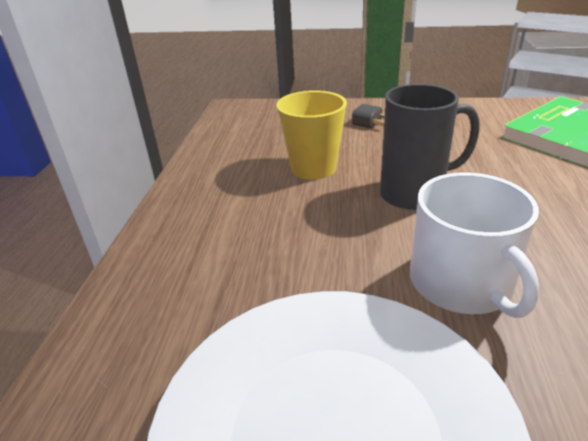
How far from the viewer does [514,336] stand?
0.35 metres

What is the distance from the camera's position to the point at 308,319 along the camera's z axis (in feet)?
1.18

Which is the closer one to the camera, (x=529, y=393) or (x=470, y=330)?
(x=529, y=393)

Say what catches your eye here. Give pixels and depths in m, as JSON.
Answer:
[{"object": "cup", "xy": [312, 132], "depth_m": 0.509}, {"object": "mug", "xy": [471, 256], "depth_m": 0.336}, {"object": "plug", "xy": [367, 115], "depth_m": 0.651}]

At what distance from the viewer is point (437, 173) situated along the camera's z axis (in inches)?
18.52

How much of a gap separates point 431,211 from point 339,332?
139mm

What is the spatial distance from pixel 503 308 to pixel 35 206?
7.406 feet

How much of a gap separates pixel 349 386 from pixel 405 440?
1.96 inches

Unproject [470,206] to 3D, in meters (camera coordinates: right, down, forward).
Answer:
(0.158, -0.012, 0.408)

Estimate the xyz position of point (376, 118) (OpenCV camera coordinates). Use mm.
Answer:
(119, -147, 663)

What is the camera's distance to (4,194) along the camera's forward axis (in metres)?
2.26

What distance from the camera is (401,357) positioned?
0.33m

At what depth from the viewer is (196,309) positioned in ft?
1.28

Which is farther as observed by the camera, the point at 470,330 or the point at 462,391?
the point at 470,330

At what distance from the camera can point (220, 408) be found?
0.30 meters

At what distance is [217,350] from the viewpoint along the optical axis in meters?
0.34

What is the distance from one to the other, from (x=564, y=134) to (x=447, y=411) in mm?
440
